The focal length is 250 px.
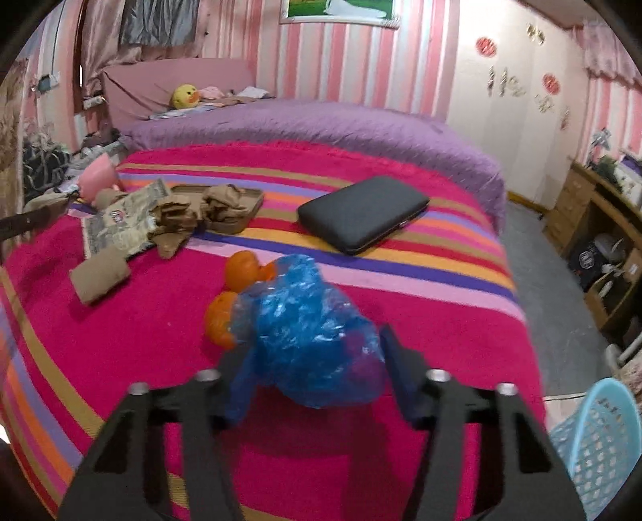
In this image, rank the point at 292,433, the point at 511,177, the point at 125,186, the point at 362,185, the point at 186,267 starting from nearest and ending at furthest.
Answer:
the point at 292,433 < the point at 186,267 < the point at 362,185 < the point at 125,186 < the point at 511,177

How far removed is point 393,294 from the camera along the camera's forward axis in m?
0.178

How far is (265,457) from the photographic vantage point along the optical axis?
90 millimetres

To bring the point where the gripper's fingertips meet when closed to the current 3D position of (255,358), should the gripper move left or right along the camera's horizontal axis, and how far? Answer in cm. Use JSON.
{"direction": "left", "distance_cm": 2.7}

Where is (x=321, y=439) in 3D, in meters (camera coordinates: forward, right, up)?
(0.101, 0.000, -0.088)

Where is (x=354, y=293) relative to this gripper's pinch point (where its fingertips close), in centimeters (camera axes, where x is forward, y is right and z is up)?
(4.9, 2.2, 1.4)

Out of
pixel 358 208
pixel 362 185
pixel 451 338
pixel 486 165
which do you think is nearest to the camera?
pixel 451 338

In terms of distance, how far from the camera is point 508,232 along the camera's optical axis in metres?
1.385

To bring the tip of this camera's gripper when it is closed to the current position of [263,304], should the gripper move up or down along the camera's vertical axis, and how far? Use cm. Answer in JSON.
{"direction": "up", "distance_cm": 1.9}

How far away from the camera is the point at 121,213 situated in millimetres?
215

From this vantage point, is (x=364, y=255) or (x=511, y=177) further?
(x=511, y=177)

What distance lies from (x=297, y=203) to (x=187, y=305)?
0.540 feet

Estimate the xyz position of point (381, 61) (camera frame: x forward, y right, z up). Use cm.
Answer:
(194.7, 63.9, 217.9)

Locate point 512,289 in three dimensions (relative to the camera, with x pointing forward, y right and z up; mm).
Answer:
(195, 192, -26)

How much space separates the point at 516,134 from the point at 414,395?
8.535 ft

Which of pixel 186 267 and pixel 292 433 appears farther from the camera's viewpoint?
pixel 186 267

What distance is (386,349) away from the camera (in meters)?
0.095

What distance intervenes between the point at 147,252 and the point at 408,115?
2.184 metres

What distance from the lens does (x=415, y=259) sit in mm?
210

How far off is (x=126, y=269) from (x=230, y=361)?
155 millimetres

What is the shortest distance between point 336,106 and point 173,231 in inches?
70.89

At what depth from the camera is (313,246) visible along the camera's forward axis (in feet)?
0.719

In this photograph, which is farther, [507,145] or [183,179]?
[507,145]

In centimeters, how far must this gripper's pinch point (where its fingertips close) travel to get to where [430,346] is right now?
7.4

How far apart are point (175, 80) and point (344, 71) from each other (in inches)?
69.25

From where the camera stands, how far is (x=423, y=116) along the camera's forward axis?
2.041 m

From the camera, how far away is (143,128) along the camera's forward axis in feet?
3.355
